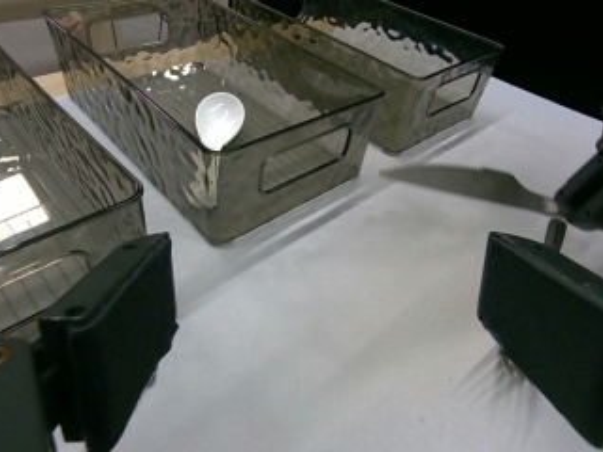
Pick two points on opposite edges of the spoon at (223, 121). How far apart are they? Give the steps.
Physical size ~ 3.9 cm
Edge pixels: (196, 121), (242, 121)
Apparent size = 242 - 196 = 46 px
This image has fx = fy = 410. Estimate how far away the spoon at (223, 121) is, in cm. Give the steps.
Distance from the camera = focal length * physical size / apparent size = 410 * 3.9 / 46 = 34.8 cm
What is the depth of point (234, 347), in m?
0.224
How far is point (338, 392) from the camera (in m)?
0.212
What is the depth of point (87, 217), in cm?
17.8
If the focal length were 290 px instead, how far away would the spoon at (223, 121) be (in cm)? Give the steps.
Distance from the camera = focal length * physical size / apparent size = 290 * 3.9 / 46 = 24.6 cm
